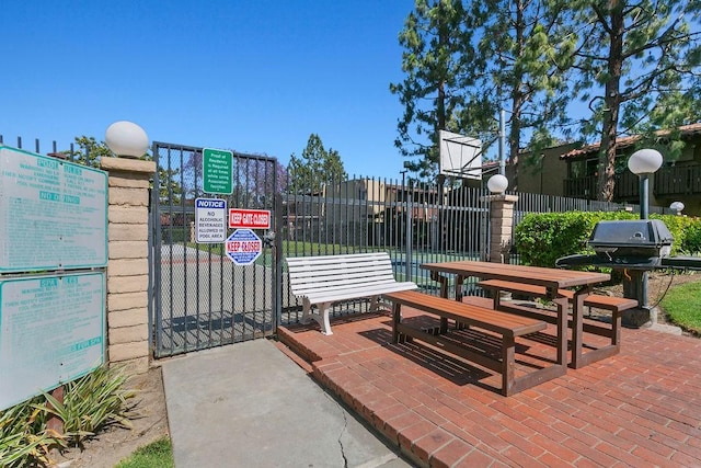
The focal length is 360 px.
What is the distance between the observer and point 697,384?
3164 millimetres

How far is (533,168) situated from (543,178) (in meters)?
7.55

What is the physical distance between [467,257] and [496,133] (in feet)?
28.0

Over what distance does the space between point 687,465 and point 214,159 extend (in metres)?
4.73

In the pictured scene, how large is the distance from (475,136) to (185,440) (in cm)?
1475

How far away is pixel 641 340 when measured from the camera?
174 inches

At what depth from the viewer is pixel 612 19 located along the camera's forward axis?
11719 millimetres

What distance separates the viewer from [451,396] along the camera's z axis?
2.96 metres

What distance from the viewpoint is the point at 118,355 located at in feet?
11.9

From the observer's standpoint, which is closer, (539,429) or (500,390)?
(539,429)

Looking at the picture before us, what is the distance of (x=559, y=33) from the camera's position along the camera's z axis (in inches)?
478

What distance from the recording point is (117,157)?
3695mm

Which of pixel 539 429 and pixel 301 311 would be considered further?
pixel 301 311

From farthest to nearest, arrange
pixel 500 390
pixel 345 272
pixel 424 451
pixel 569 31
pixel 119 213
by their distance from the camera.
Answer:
pixel 569 31
pixel 345 272
pixel 119 213
pixel 500 390
pixel 424 451

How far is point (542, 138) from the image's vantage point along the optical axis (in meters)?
12.8

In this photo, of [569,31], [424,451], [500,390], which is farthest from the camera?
[569,31]

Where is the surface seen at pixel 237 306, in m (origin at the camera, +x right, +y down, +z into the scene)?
(-2.25, 1.44, 7.16)

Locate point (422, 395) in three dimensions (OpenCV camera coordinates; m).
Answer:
(0.59, 1.33, 2.98)

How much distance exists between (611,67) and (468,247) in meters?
9.51

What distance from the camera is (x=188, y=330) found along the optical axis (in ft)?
16.7

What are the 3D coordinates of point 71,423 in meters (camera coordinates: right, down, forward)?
(-1.97, 1.34, 2.54)

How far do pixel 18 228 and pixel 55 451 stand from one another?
153 centimetres
